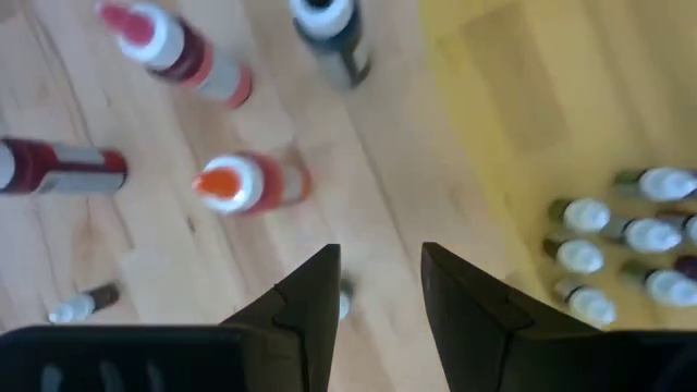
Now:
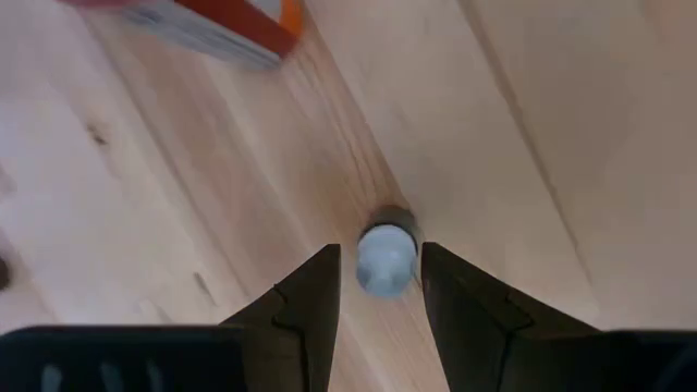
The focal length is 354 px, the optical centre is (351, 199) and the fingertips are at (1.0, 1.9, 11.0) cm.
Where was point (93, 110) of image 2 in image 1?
[192, 212]
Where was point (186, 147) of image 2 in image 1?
[240, 238]
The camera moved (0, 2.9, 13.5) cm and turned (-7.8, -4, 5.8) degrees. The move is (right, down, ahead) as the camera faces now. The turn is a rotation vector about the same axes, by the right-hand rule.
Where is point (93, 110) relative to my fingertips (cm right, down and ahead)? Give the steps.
In image 1: (192, 212)
Lens distortion: small
With the camera's turn undone = (192, 212) rotated by (7.8, 4, -5.8) degrees = (220, 178)
Disparity in x = 220 − 93 = 127 px
Pixels from centre = 220 − 351 = -131 px
Depth = (focal length × move right − pixels from centre × move ahead) ÷ disparity = (354 × 0 − (-131) × 13.5) ÷ 127 = (0 − (-1768.5)) ÷ 127 = 1768.5 ÷ 127 = 13.9 cm
Right of the camera ≈ -10.3 cm
Down from the camera ≈ -3.5 cm
From the fingertips = (right, down, depth) − fingertips = (-10.3, -3.5, 13.9) − (1.0, 1.9, 11.0) = (-11.3, -5.4, 2.9) cm
Between the fingers? no
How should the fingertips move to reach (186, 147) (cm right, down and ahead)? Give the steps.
In image 1: (240, 238)
Lens distortion: small
With the camera's turn undone = (240, 238) rotated by (7.8, 4, -5.8) degrees = (269, 199)
Disparity in x = 269 − 186 = 83 px
Pixels from centre = 269 − 351 = -82 px
Depth = (focal length × move right − pixels from centre × move ahead) ÷ disparity = (354 × 0 − (-82) × 13.5) ÷ 83 = (0 − (-1107)) ÷ 83 = 1107 ÷ 83 = 13.3 cm
Right of the camera = (x − centre x) × depth ÷ focal length = (186 − 351) × 13.3 ÷ 354 = -6.2 cm
Down from the camera = (y − centre y) × depth ÷ focal length = (147 − 199) × 13.3 ÷ 354 = -2.0 cm
From the fingertips = (right, down, depth) − fingertips = (-6.2, -2.0, 13.3) − (1.0, 1.9, 11.0) = (-7.2, -3.9, 2.3) cm
Between the fingers? no
